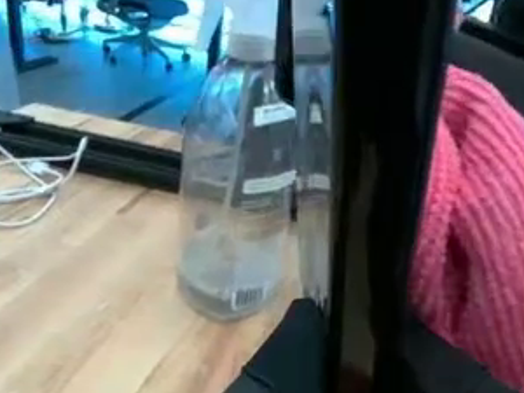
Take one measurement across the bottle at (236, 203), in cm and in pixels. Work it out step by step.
Physical size: about 21.2 cm
Edge pixels: (230, 321), (246, 35)
Apparent size = sqrt((246 - 230)^2 + (321 - 35)^2) = 286 px
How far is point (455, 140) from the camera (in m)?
0.091
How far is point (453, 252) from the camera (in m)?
0.090
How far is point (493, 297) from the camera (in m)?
0.086
